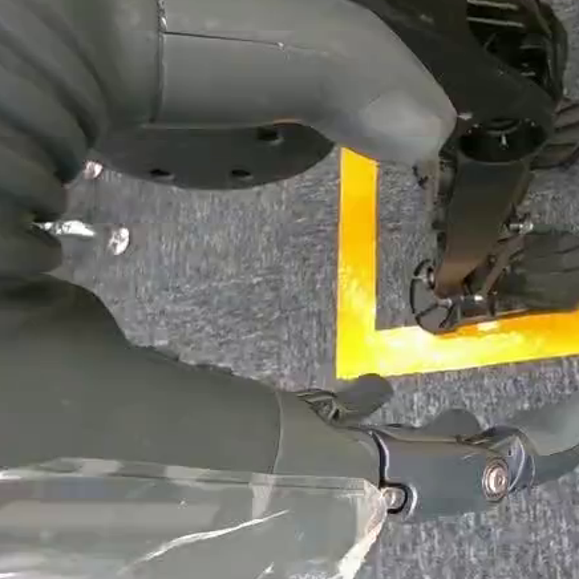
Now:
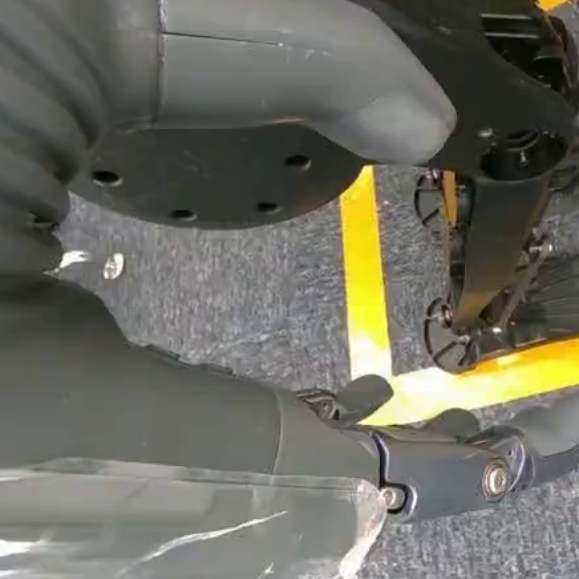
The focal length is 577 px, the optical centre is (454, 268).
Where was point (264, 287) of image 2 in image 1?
[260, 231]
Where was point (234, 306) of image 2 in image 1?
[230, 246]
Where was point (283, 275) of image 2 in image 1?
[279, 221]
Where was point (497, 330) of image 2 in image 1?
[478, 297]
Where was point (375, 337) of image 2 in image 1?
[362, 289]
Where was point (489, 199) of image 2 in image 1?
[469, 177]
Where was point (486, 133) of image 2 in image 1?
[467, 116]
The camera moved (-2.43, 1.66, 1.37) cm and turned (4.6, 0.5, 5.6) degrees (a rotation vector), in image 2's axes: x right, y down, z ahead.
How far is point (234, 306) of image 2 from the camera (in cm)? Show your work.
Match in image 1: (230, 246)
Lens distortion: small
Without the rotation = (230, 246) rotated by (-4.6, -0.5, -5.6) degrees = (225, 315)
Parallax in x = 225 − 234 = -9 px, too small to triangulate
Depth by eye ≈ 107.2 cm
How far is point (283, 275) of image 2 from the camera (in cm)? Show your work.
Match in image 1: (279, 221)
Lens distortion: small
Without the rotation = (279, 221) rotated by (-4.6, -0.5, -5.6) degrees = (272, 285)
Parallax in x = 272 − 283 = -11 px
Pixels from centre = 272 − 454 = -182 px
Depth = (focal length × move right − pixels from centre × move ahead) ÷ parallax = (577 × (-2.43) − (-182) × 1.37) ÷ (-11) = (-1402.11 − (-249.34)) ÷ (-11) = -1152.77 ÷ (-11) = 104.8 cm
